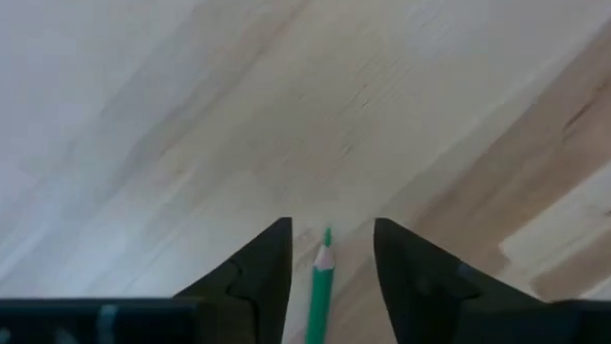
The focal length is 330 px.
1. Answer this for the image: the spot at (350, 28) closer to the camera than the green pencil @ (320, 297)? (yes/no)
yes
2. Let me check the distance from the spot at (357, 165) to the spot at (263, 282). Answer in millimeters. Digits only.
63
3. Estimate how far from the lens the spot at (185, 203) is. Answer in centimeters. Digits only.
11.8
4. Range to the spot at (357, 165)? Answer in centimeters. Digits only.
11.6
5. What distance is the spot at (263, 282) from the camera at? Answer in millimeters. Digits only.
64
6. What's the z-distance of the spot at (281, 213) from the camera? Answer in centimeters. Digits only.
12.0
